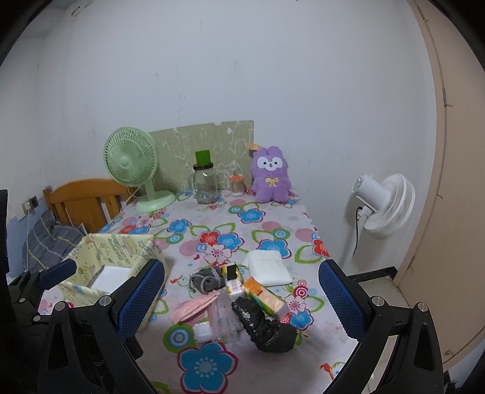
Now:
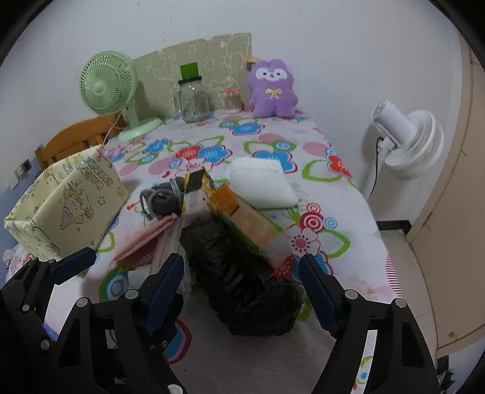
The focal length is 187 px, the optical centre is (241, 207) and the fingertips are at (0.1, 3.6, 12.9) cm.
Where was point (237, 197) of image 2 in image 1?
[260, 285]
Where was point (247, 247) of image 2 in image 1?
[268, 311]
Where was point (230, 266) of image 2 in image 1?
[260, 320]
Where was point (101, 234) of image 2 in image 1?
[154, 300]
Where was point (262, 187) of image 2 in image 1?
[269, 272]
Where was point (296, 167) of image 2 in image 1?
[290, 253]
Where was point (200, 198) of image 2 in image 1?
[238, 285]
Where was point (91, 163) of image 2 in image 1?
[149, 251]
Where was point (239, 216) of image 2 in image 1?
[262, 296]
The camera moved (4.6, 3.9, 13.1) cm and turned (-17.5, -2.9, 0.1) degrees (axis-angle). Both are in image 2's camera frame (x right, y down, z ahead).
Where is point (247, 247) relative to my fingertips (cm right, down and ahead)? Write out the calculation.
In image 1: (268, 311)
Lens distortion: too large to triangulate
Depth by eye ≈ 12.7 cm
Right of the camera = (x - centre x) * depth / focal length = (247 - 241) * 12.7 / 187 = 0.4 cm
Down from the camera = (y - centre y) * depth / focal length = (247 - 207) * 12.7 / 187 = 2.7 cm
Offset = (right, down, depth) - fingertips = (0.4, 2.7, 12.7) - (0.1, 3.6, 12.9) = (0.3, -0.9, -0.2) cm
Would closing now pinch that exact spot? yes
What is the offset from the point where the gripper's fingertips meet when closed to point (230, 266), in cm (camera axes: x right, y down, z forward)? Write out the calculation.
In image 1: (260, 320)
Lens distortion: too large to triangulate
Depth by eye ≈ 12.0 cm
Right of the camera = (x - centre x) * depth / focal length = (230 - 241) * 12.0 / 187 = -0.7 cm
Down from the camera = (y - centre y) * depth / focal length = (266 - 207) * 12.0 / 187 = 3.8 cm
Offset = (right, down, depth) - fingertips = (-0.7, 3.8, 12.0) - (0.1, 3.6, 12.9) = (-0.8, 0.2, -0.9) cm
Would closing now pinch that exact spot? yes
